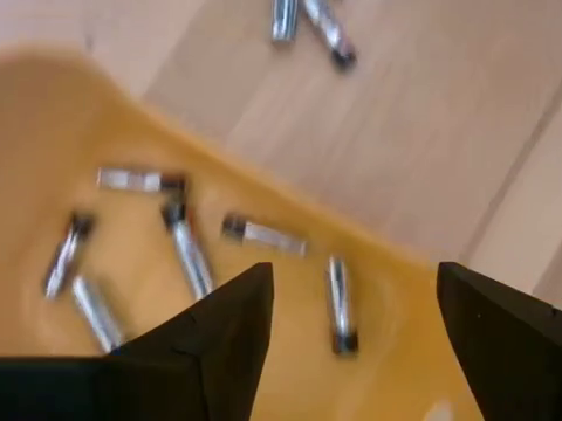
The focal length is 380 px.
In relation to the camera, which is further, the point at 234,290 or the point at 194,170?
the point at 194,170

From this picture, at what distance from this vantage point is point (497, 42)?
0.645 ft

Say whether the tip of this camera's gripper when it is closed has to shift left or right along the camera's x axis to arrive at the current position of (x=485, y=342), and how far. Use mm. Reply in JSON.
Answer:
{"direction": "right", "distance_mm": 23}

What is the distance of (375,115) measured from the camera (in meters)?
0.198

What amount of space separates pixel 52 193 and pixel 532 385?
0.696 ft

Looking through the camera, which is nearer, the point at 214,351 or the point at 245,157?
the point at 214,351

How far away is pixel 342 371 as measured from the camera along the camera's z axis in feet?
0.651

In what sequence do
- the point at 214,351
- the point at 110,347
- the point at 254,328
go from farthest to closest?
the point at 110,347 → the point at 254,328 → the point at 214,351

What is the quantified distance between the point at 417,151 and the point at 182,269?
0.138m

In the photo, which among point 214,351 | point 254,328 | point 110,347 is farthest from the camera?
point 110,347

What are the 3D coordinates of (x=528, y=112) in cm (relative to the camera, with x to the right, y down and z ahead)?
(13.8, -5.5, 19.7)

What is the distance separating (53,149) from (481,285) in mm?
203

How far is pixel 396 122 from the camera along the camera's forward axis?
0.198 m

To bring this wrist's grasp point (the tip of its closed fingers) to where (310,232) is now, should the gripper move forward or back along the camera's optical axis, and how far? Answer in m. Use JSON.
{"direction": "forward", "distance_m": 0.089}

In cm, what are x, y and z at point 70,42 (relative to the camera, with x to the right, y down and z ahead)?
(-10.4, -8.3, 19.9)

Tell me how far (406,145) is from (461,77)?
0.049m

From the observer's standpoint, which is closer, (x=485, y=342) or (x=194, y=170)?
(x=485, y=342)

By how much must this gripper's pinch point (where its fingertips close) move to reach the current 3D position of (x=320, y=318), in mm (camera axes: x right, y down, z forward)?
(-1, 37, 91)

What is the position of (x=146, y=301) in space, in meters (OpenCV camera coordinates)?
(-0.067, 0.046, 0.198)

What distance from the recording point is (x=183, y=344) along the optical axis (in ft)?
0.208

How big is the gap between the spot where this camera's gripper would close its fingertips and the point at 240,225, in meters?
0.099

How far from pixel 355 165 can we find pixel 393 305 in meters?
0.078

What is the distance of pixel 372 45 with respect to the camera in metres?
0.198

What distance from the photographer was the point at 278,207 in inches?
7.78

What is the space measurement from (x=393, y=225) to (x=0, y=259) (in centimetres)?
19.6

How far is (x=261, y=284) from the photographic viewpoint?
0.094 metres

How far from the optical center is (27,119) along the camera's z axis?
0.200 meters
